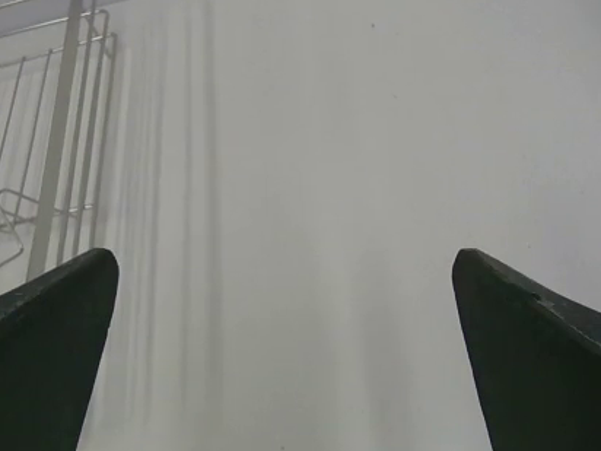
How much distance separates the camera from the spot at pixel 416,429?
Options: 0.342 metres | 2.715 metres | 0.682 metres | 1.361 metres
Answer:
0.342 metres
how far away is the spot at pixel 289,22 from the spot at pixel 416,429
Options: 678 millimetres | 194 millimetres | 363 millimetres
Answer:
363 millimetres
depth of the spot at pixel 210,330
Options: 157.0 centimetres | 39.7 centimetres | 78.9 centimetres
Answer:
39.7 centimetres
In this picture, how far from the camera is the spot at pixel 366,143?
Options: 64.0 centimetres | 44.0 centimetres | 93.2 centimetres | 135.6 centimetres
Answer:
44.0 centimetres
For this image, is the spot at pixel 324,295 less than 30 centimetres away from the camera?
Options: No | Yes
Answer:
No
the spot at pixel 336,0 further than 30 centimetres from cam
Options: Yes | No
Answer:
Yes
